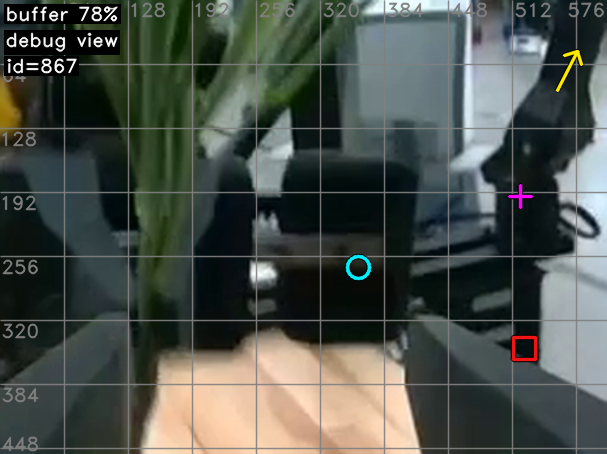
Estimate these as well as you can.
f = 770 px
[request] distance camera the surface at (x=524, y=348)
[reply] 0.881 m
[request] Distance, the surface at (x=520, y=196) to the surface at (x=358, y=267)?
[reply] 0.621 m
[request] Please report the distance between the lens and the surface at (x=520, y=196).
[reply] 0.850 m
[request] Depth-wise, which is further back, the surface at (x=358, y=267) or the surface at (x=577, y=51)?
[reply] the surface at (x=577, y=51)
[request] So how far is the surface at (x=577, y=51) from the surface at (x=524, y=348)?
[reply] 0.320 m
